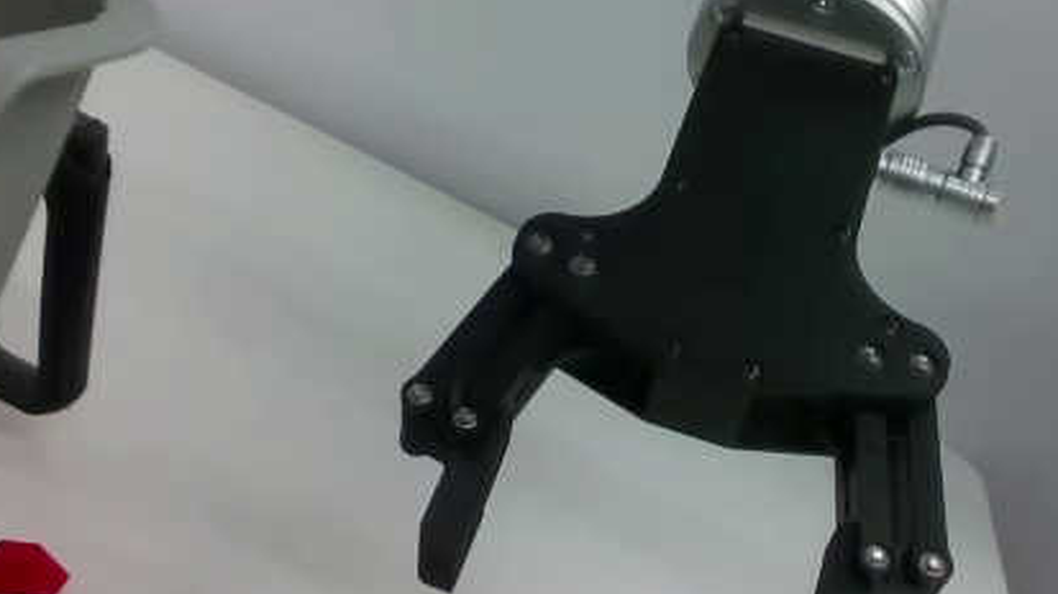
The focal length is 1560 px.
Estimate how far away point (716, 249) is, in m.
0.33
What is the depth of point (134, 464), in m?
0.51
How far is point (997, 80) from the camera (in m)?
0.82
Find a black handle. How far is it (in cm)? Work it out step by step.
Location: (47, 387)
Edges: (16, 409), (112, 174)
Size in pixels = sqrt((112 - 16)**2 + (409 - 174)**2) = 254 px
Real size ~ 7.8 cm
Distance = focal length * real size / size in pixels = 1560 * 7.8 / 254 = 47.9 cm
